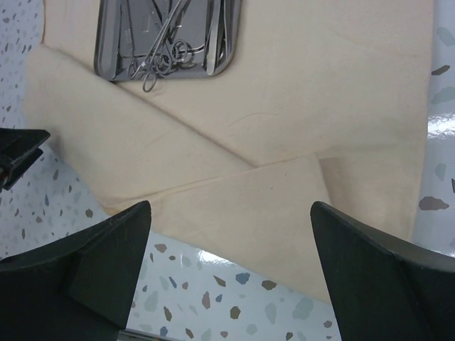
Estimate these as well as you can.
Input: Measure how far the tray at pixel (114, 42) is from the gripper's fingertips.
Output: Approx. 38.1 cm
